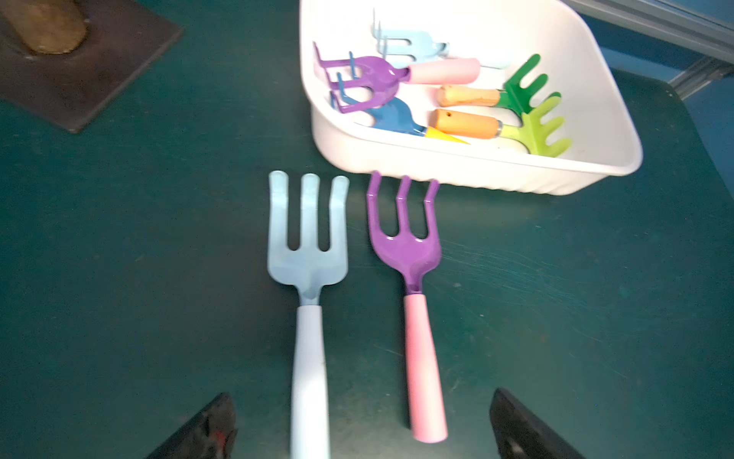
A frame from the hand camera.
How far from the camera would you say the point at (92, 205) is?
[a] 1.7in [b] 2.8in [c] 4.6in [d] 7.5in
[d]
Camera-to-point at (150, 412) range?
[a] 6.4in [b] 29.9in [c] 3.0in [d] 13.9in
[a]
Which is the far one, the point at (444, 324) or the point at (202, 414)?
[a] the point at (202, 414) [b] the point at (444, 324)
[b]
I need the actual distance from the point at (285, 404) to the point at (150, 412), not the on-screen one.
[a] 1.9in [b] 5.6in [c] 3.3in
[c]
